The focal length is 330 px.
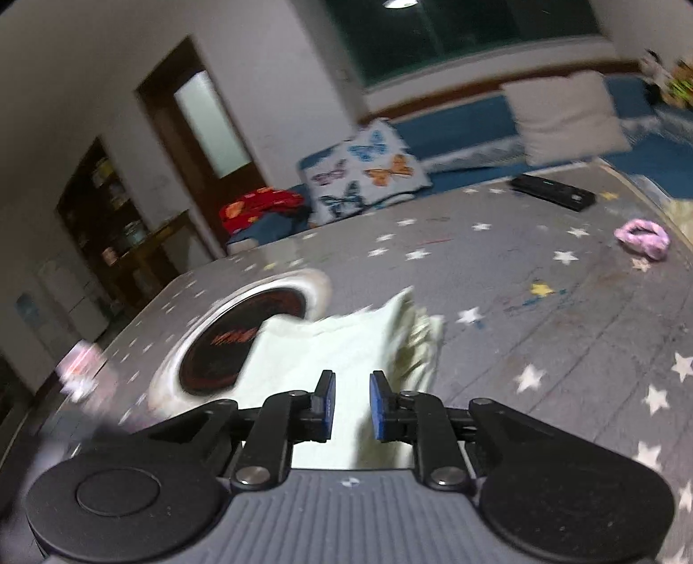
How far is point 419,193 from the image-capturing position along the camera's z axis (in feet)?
5.390

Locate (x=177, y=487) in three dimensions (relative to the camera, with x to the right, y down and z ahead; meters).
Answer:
(-0.033, 0.039, 0.049)

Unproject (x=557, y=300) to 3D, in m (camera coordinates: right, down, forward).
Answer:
(0.191, 0.015, 0.257)

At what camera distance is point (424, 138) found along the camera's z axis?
1.773 m

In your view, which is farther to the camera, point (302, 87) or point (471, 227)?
point (302, 87)

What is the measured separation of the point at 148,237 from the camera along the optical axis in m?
2.510

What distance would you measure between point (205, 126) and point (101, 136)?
1362mm

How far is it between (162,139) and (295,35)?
154.4 centimetres

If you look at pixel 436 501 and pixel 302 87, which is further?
pixel 302 87

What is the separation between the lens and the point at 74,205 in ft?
11.662

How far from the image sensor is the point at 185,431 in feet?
0.250

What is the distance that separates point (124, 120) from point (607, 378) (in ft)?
11.935

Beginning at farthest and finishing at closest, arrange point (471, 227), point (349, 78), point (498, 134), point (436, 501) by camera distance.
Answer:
point (349, 78), point (498, 134), point (471, 227), point (436, 501)

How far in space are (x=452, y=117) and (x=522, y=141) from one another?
1.371 ft

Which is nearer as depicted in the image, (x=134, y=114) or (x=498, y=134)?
(x=498, y=134)

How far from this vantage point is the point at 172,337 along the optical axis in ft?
1.916

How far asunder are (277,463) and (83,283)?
5508 millimetres

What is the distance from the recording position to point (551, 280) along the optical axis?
281mm

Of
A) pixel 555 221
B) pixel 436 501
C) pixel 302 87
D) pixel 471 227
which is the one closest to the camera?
pixel 436 501

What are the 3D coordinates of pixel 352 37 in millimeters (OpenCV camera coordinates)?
(44, -2011, 2197)

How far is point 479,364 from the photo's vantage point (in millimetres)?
245

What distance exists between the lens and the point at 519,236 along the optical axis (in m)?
0.368

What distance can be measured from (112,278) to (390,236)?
3.127 meters
